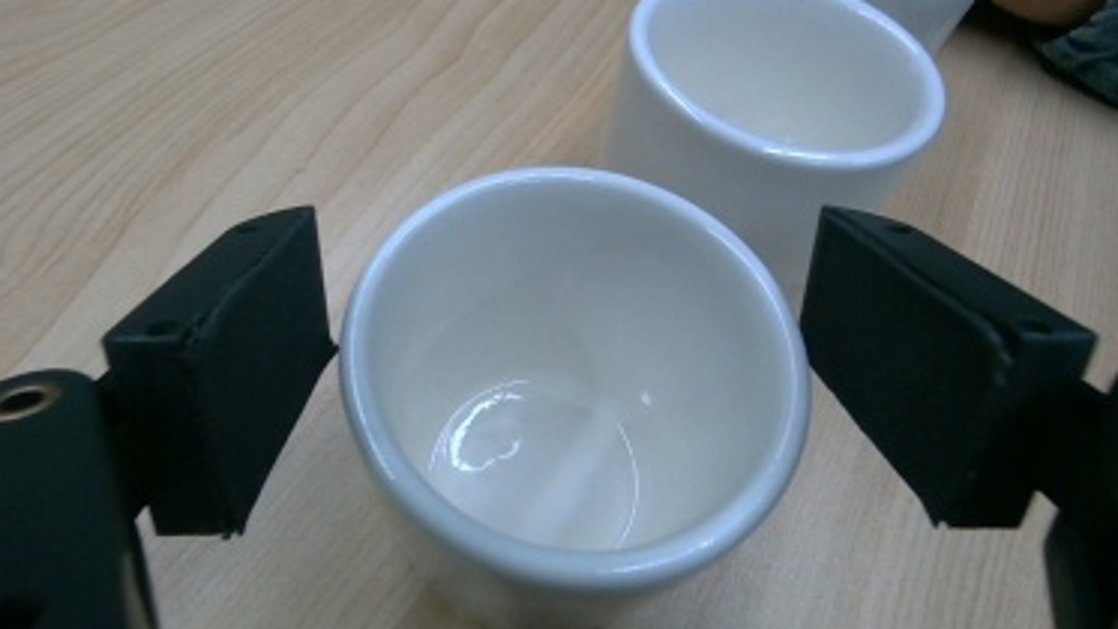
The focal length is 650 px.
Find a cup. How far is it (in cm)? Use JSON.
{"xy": [573, 390], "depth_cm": 13.9}
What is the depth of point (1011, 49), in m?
0.267
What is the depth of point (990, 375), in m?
0.069
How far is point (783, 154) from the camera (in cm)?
11.2
